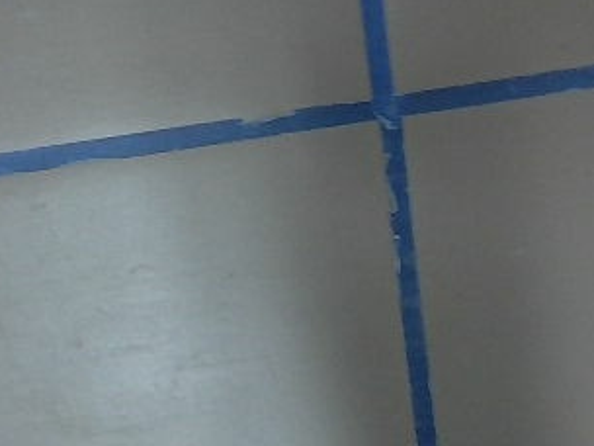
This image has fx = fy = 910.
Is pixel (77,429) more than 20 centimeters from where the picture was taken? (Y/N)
Y

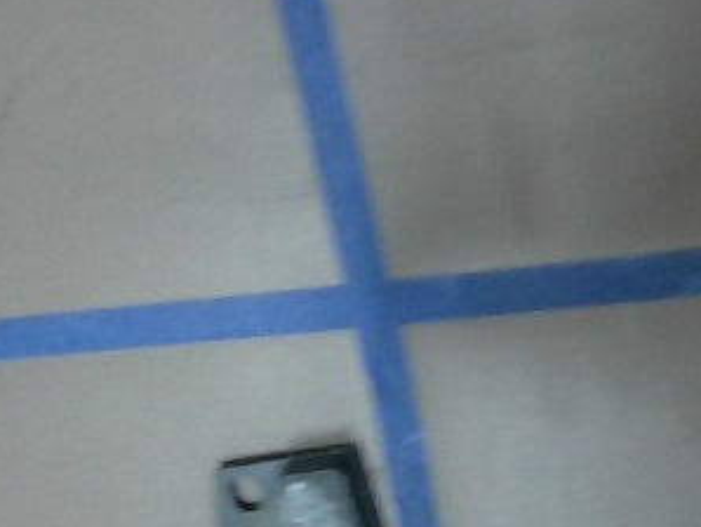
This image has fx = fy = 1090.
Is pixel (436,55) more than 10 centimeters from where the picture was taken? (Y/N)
Y

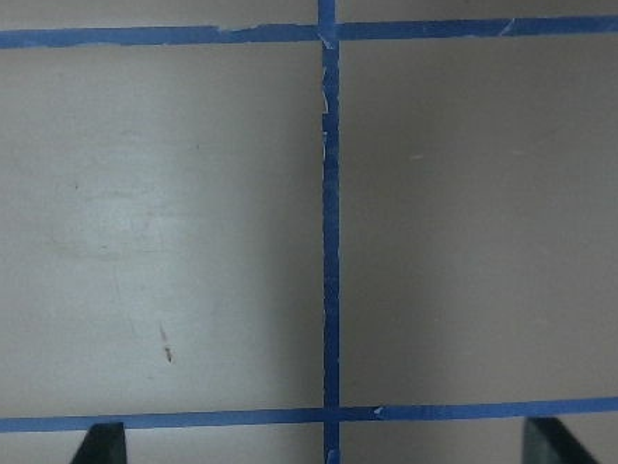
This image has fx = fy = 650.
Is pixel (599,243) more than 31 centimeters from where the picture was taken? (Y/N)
Y

